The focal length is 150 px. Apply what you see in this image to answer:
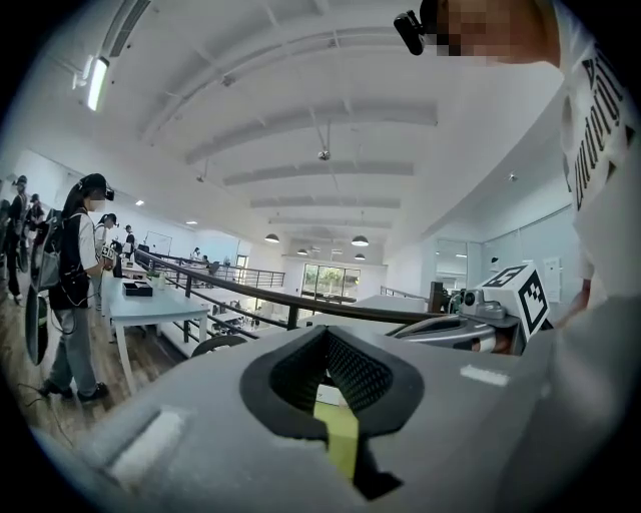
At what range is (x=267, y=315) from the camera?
8.175m

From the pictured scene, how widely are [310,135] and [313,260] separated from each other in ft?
16.820

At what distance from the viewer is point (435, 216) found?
211.2 centimetres

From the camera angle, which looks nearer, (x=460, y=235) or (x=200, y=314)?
(x=200, y=314)

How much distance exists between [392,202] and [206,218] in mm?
6173

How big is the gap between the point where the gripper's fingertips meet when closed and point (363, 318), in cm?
97.1

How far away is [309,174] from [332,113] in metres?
1.843

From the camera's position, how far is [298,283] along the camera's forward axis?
7066mm

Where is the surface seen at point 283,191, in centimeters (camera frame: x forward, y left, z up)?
(492.6, 141.4, 204.6)

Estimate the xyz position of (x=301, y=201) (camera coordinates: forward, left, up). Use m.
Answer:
(5.340, 0.837, 1.799)

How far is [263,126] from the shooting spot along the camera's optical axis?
230.6 centimetres

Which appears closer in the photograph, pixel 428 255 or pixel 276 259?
pixel 428 255

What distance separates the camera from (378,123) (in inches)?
83.38

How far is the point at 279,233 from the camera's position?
7.205m

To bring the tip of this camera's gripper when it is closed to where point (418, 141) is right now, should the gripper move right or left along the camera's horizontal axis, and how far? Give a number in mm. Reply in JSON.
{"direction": "right", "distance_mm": 1794}

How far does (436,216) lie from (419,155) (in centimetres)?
162.0

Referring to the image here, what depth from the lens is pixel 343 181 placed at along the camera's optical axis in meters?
4.068

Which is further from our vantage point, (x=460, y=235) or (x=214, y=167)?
(x=214, y=167)

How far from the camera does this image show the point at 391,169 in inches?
126.57

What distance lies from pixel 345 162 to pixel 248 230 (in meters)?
4.565

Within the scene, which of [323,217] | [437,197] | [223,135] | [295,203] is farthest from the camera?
[323,217]

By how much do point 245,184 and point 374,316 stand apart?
5.317 metres

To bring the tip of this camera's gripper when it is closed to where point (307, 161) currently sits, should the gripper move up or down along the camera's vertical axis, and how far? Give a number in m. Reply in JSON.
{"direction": "up", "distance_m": 2.300}

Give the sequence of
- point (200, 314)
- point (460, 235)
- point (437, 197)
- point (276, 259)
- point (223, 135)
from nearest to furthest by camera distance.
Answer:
point (200, 314) → point (437, 197) → point (223, 135) → point (460, 235) → point (276, 259)

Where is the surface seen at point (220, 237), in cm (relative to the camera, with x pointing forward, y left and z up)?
(555.7, 433.6, 54.0)

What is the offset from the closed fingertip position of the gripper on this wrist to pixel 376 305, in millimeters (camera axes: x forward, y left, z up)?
(2183, -821, -826)

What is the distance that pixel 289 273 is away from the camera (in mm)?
7199
